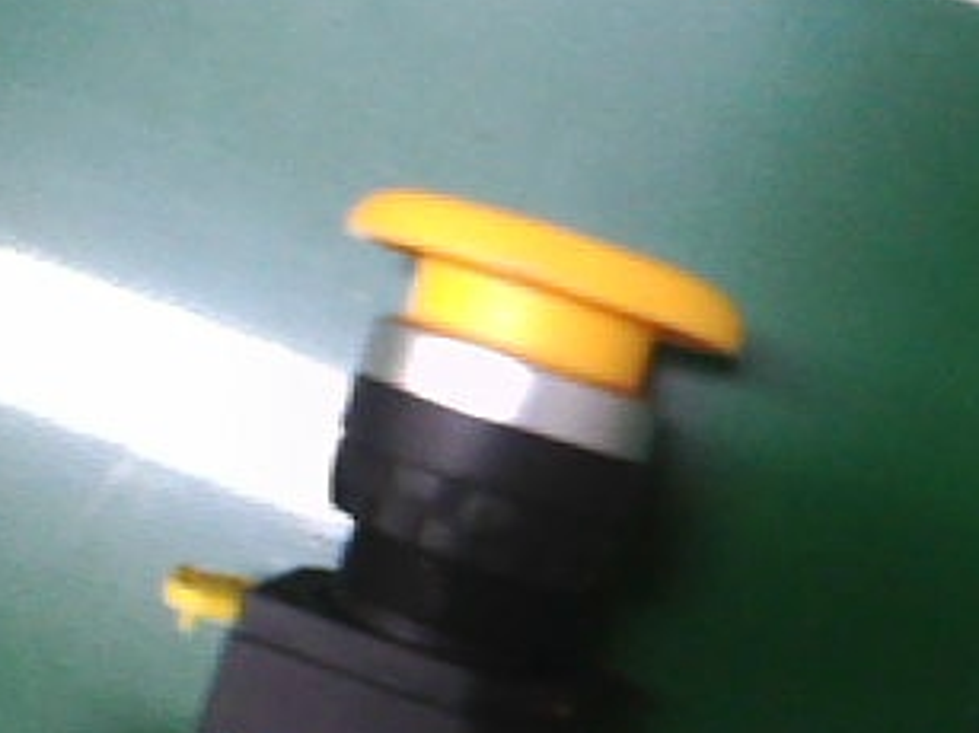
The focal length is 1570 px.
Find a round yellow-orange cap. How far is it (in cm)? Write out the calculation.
Pixel: (527, 288)
Edges: (352, 231), (718, 353)
Span in the image = sqrt((718 - 352)^2 + (353 - 231)^2) = 386 px
Physical span ≈ 3.8 cm
Depth = focal length * physical span / span in the image = 1570 * 3.8 / 386 = 15.5 cm
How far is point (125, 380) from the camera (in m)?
0.174
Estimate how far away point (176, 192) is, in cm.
17.4
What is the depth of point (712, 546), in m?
0.165
